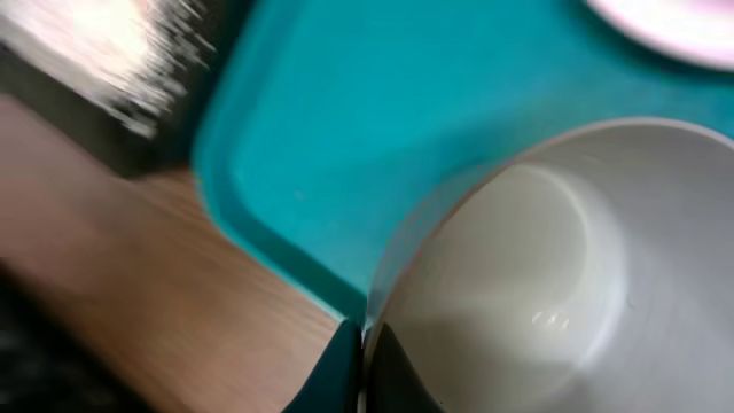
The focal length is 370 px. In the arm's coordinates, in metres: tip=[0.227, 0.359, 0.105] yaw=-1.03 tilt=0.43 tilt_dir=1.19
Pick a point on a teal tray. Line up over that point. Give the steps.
Teal tray: pixel (383, 93)
Going straight down, the gripper lands at: (418, 253)
Offset right in the image ≈ -0.020 m
Offset up in the image ≈ 0.085 m
Image right, in the arm's axes = (cos(yaw), sin(yaw)) = (cos(-1.03), sin(-1.03)) = (0.515, -0.857)
Image up, in the arm's axes = (-sin(yaw), cos(yaw)) = (0.857, 0.515)
Move = offset right * image right + offset up * image up = -0.020 * (0.515, -0.857) + 0.085 * (0.857, 0.515) = (0.063, 0.061) m
New position = tip + move = (0.227, 0.359) + (0.063, 0.061) = (0.290, 0.420) m
Length of the move = sqrt(0.063^2 + 0.061^2) = 0.088 m
Lined up already (within 0.02 m)? 0.088 >= 0.02, so no
